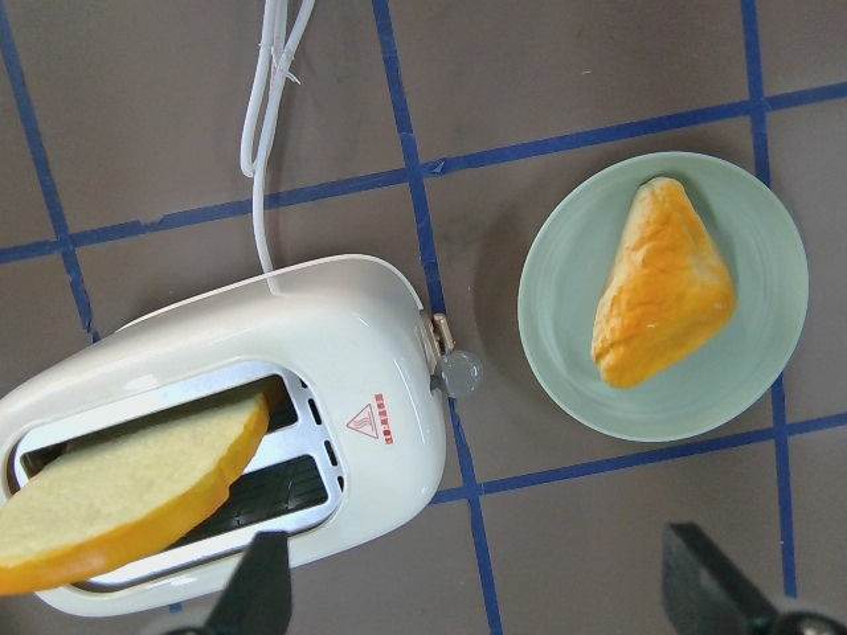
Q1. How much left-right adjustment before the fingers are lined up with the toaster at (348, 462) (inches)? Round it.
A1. left: 2 in

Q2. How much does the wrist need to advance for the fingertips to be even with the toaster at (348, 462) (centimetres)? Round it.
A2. approximately 13 cm

